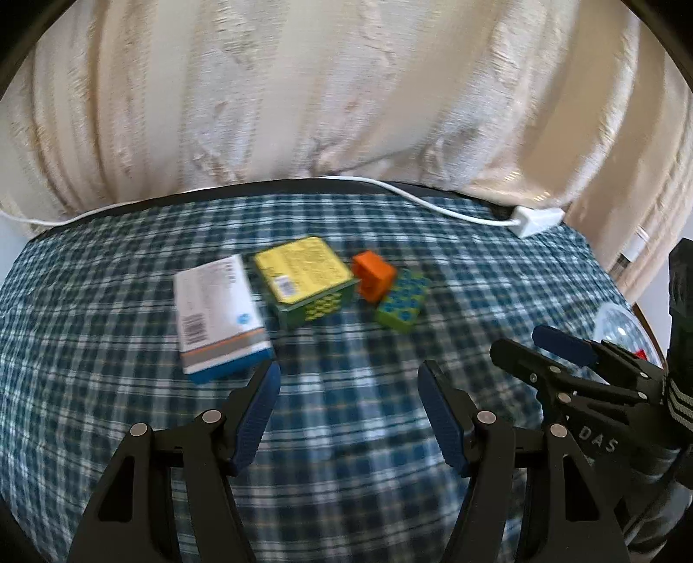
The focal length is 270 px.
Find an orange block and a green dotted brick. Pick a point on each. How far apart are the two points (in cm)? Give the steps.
Orange block: pixel (376, 274), depth ≈ 21.3 cm
Green dotted brick: pixel (398, 311), depth ≈ 21.2 cm
Offset across the image ≈ 3.4 cm
Depth offset = 21.3 - 21.2 = 0.1 cm
Distance = sqrt(offset across the image^2 + depth offset^2) = sqrt(3.4^2 + 0.1^2) = 3.4 cm
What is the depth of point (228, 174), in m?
0.34
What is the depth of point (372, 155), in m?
0.33
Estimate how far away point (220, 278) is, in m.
0.20
